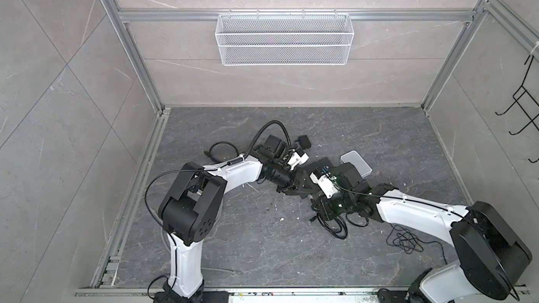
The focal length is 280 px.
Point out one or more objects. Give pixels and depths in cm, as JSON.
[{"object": "black power adapter with cord", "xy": [304, 142], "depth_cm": 109.8}, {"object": "small black coiled cable", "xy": [208, 153], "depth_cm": 106.2}, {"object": "white wire mesh basket", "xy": [326, 42], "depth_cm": 90.9}, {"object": "thin black tangled wire", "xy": [400, 236], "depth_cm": 86.9}]
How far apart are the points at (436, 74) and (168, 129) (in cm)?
112.3
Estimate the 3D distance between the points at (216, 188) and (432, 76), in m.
1.027
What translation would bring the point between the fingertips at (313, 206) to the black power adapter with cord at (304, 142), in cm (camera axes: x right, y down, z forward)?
-0.8, -19.4, 21.5
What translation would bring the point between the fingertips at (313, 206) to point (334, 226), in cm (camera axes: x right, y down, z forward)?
6.7, 6.4, 0.9
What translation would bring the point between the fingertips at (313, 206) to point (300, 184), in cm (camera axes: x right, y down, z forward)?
-4.6, -8.3, -6.4
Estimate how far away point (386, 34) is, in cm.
101.0
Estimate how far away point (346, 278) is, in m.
0.797
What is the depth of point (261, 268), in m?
0.814
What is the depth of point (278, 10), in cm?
93.0
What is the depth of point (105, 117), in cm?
90.4
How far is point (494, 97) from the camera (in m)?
0.925
